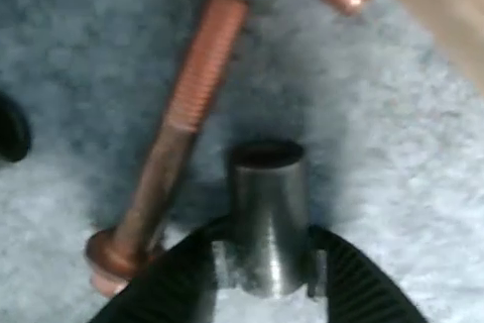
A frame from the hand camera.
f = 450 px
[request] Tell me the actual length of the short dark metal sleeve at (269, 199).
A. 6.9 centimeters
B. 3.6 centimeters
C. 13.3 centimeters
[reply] B
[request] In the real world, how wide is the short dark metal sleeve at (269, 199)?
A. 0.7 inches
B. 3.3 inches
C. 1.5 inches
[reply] A
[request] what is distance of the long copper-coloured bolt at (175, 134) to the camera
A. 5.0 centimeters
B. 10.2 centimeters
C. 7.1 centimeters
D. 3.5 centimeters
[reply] B
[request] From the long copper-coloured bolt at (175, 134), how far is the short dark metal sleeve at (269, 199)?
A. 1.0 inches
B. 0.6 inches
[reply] A
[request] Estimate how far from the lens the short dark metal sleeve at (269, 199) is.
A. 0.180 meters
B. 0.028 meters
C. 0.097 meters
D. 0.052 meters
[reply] C
